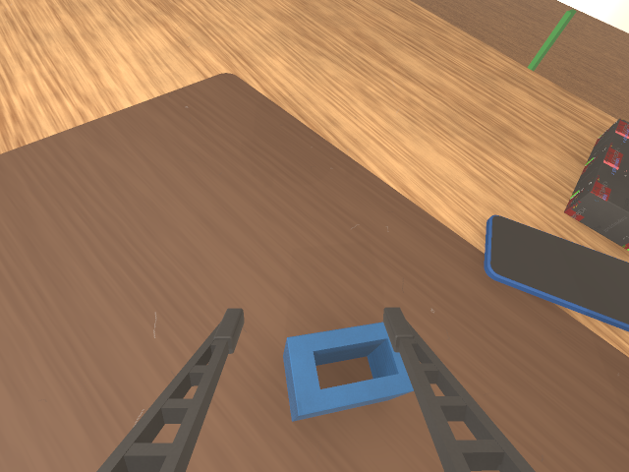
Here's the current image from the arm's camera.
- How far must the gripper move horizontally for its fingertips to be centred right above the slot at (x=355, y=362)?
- 1.2 in
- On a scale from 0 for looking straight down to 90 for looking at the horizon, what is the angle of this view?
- 35 degrees
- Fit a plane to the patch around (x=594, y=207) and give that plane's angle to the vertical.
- 0 degrees
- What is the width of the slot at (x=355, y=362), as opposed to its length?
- 0.8 in
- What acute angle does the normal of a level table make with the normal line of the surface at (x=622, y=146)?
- 0 degrees
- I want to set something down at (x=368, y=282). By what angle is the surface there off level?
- 0 degrees
